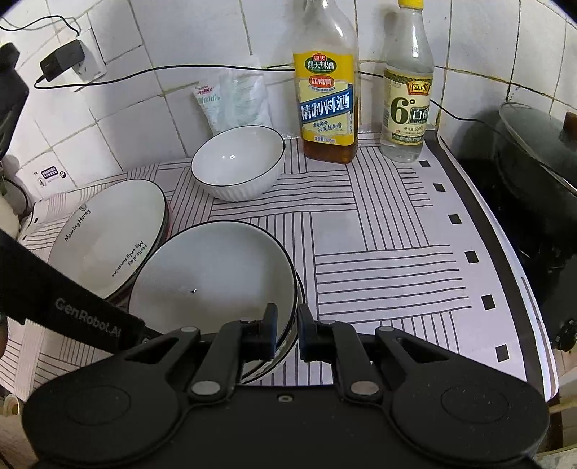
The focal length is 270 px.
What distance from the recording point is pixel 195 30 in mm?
262

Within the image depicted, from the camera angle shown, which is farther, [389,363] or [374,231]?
[374,231]

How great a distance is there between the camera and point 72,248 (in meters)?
0.297

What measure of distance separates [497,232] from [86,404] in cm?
38.8

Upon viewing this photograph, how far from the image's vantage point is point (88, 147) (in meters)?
0.394

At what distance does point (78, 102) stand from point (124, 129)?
11.5 centimetres

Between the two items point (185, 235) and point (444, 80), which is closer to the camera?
point (185, 235)

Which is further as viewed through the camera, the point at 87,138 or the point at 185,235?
the point at 87,138

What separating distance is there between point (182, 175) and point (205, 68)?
0.175 meters

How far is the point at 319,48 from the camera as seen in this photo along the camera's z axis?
0.240 m

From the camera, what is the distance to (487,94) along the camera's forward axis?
1.027ft

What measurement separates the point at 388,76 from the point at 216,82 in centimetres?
23.1

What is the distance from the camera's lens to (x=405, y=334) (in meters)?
0.085

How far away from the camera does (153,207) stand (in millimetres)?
305

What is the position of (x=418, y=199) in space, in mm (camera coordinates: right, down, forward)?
(170, -66, 308)

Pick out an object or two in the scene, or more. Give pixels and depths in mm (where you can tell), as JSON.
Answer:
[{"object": "small ribbed bowl", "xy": [237, 162], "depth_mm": 348}, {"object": "matching bowl", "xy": [298, 288]}, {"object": "large plate", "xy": [108, 237], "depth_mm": 316}, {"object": "plastic bag", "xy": [234, 101], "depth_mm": 322}, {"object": "striped mat", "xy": [379, 260], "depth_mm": 265}, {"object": "cooking-wine bottle", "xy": [326, 97], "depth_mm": 287}]

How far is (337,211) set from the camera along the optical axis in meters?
0.311

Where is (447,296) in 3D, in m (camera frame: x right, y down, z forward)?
(0.162, 0.045, 0.229)
